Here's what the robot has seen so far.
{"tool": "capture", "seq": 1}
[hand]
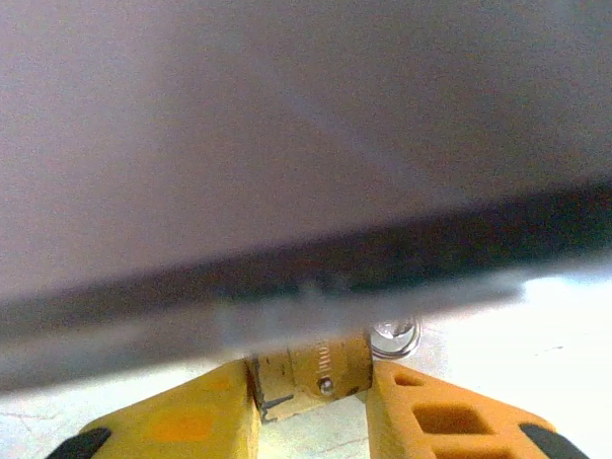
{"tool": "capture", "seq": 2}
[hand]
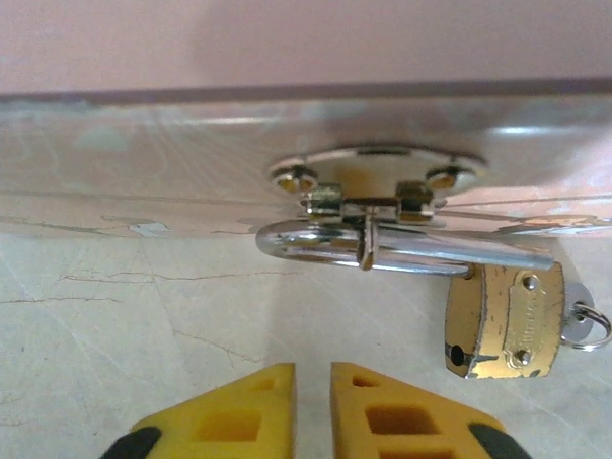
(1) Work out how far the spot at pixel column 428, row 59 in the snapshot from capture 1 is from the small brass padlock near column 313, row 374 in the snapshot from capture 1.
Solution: 7.7 cm
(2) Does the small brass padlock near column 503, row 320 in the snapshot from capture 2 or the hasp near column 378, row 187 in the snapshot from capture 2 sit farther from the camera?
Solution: The small brass padlock
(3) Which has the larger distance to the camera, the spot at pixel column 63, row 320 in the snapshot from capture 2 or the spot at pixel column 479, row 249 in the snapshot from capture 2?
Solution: The spot at pixel column 63, row 320 in the snapshot from capture 2
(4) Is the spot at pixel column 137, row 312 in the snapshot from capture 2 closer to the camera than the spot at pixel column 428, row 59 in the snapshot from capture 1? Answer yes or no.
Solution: No
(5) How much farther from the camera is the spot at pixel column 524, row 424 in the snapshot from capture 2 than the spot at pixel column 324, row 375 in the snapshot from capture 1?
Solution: 2.5 cm
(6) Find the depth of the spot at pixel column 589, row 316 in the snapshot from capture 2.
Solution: 10.5 cm
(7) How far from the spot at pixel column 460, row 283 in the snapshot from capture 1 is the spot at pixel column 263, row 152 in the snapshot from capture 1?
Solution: 5.6 cm
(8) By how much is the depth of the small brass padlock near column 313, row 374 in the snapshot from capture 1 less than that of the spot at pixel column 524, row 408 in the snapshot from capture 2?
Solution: 2.6 cm
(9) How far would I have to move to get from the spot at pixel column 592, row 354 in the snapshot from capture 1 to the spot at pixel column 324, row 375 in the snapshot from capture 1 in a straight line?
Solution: 6.4 cm
